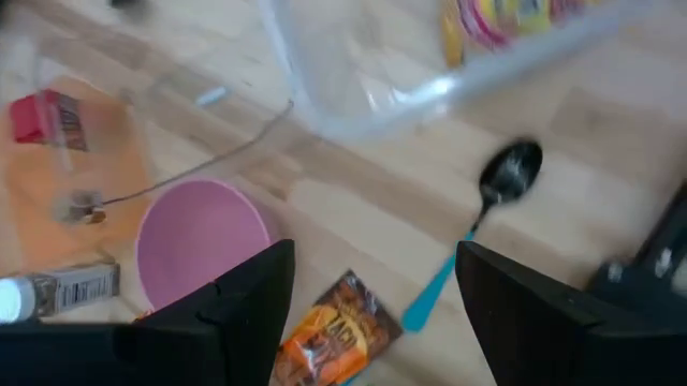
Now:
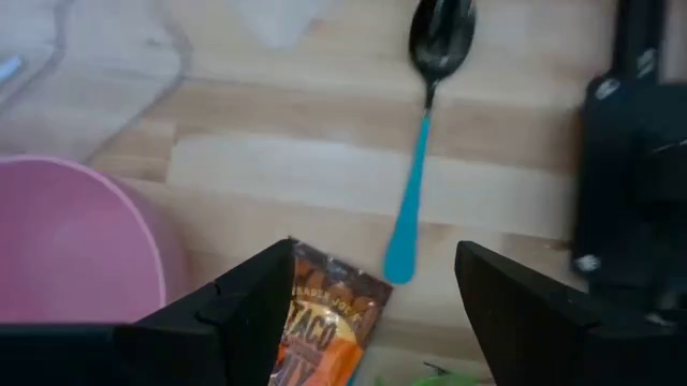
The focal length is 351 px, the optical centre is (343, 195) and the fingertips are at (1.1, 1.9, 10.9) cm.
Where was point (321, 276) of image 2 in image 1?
[360, 302]
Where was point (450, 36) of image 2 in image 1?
[512, 183]
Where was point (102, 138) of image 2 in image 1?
[256, 157]
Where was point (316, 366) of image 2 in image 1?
[336, 357]
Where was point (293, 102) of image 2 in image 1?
[387, 182]
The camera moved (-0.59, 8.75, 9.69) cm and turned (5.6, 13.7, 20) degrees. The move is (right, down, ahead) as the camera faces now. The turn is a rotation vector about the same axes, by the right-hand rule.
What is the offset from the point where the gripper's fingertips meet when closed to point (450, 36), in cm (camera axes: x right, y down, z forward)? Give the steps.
Same point in image 1: (512, 183)
Lens distortion: small
With the camera's turn undone = (512, 183) rotated by (-5.6, -13.7, -20) degrees = (411, 178)
Shift in y = 178 − 36 = 142 px
Pixels from centre = 178 − 195 = -17 px
Depth = (focal length × move down − pixels from centre × move ahead) / shift = (351 × 8.75 − (-17) × 9.69) / 142 = (3071.25 − (-164.73)) / 142 = 3235.98 / 142 = 22.8 cm
Right of the camera = (x − centre x) × depth / focal length = (450 − 343) × 22.8 / 351 = 7.0 cm
Down from the camera = (y − centre y) × depth / focal length = (36 − 195) × 22.8 / 351 = -10.3 cm
Offset = (right, down, depth) − fingertips = (7.0, -10.3, 22.8) − (1.1, 1.9, 10.9) = (5.9, -12.2, 11.9) cm
Would closing now pinch that exact spot? no
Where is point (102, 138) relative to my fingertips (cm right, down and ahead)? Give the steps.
Same point in image 1: (256, 157)
Lens distortion: small
With the camera's turn undone = (256, 157) rotated by (-5.6, -13.7, -20) degrees = (159, 239)
Shift in y = 239 − 138 = 101 px
Pixels from centre = 239 − 195 = 44 px
Depth = (focal length × move down − pixels from centre × move ahead) / shift = (351 × 8.75 − 44 × 9.69) / 101 = (3071.25 − 426.36) / 101 = 2644.89 / 101 = 26.2 cm
Right of the camera ≈ -18.3 cm
Down from the camera ≈ -4.2 cm
Offset = (right, down, depth) − fingertips = (-18.3, -4.2, 26.2) − (1.1, 1.9, 10.9) = (-19.4, -6.1, 15.3) cm
Would closing now pinch that exact spot? no
